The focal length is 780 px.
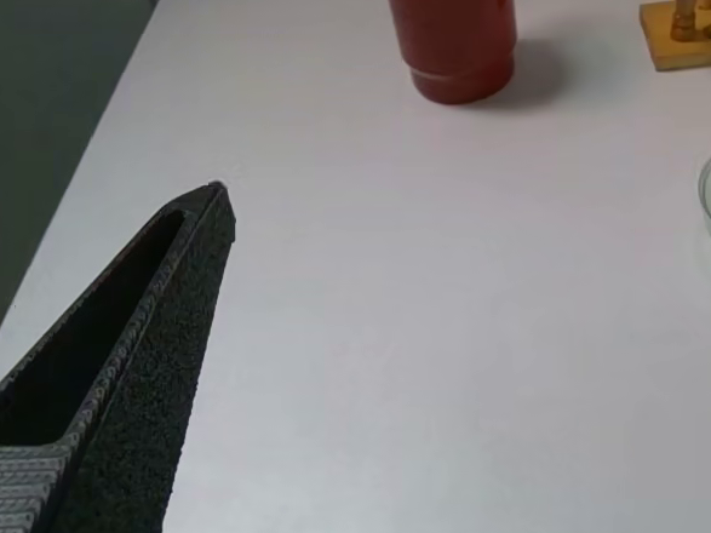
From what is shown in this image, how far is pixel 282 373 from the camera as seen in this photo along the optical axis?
39.6 cm

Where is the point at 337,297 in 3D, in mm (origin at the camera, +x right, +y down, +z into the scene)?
(-8, 16, 419)

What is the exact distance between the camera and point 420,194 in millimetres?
454

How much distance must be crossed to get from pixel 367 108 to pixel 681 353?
0.872 ft

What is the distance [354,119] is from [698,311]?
10.04 inches

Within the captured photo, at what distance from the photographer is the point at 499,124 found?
0.479m

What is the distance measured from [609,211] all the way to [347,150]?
0.560 ft

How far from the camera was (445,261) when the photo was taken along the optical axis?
417 mm

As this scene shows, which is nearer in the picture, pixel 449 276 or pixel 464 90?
pixel 449 276

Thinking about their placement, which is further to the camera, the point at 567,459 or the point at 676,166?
the point at 676,166

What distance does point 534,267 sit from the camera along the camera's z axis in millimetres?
399

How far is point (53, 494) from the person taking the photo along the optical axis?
0.255 feet

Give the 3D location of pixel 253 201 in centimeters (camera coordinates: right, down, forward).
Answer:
(-5.9, -3.9, 48.4)

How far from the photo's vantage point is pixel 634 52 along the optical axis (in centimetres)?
49.3

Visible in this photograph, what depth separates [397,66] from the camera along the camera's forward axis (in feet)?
1.779

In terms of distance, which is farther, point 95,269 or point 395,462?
point 95,269

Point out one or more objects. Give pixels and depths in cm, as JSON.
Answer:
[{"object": "red cup", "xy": [449, 7], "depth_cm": 44.9}]

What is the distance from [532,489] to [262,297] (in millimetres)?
181
